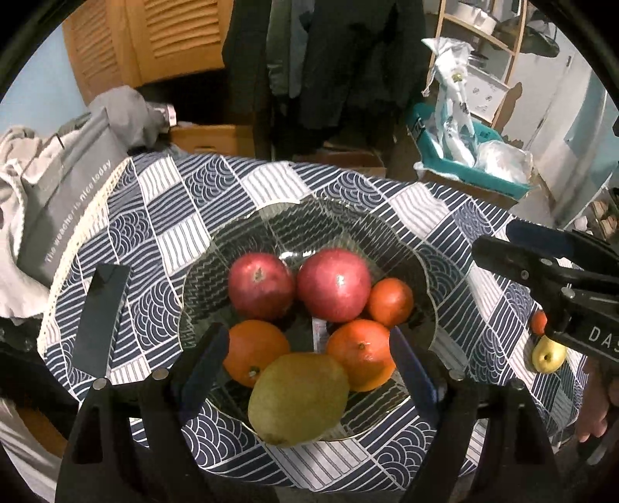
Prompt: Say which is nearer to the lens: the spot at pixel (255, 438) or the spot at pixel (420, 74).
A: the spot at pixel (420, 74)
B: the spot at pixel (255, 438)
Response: B

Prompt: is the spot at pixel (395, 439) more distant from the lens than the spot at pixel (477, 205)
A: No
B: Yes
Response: A

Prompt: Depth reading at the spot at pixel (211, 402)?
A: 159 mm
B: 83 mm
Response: A

